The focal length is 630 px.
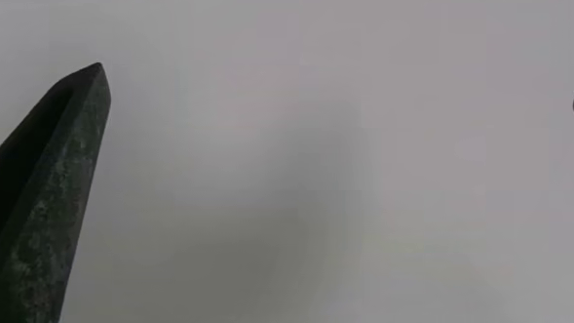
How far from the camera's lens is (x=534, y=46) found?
10.17 inches

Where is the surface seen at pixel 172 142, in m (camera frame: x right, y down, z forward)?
(-0.050, -0.009, 0.276)

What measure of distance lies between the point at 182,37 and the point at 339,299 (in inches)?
5.32

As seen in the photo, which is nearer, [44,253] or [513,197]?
[44,253]

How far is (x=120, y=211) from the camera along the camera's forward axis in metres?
0.272

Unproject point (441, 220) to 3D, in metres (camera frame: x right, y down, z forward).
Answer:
(0.061, 0.023, 0.249)

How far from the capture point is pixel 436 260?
0.246 metres

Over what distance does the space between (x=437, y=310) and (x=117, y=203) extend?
0.139 metres

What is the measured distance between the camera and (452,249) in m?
0.246

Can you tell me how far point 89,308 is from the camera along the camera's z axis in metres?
0.265

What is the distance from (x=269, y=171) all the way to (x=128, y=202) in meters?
0.062

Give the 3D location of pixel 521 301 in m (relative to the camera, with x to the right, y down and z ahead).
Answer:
(0.088, 0.052, 0.237)

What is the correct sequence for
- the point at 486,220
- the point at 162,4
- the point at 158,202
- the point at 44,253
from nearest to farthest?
1. the point at 44,253
2. the point at 486,220
3. the point at 158,202
4. the point at 162,4

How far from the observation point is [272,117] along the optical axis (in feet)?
0.889

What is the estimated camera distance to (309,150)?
265 mm

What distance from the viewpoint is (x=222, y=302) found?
25.6cm

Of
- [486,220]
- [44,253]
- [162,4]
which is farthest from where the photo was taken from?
[162,4]

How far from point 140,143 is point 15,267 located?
0.657 feet

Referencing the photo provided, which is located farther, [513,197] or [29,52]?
[29,52]

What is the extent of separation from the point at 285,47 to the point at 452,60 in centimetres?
7.3

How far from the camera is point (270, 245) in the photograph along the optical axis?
258 mm

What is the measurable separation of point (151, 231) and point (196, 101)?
5.9 cm

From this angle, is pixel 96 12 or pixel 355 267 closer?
pixel 355 267
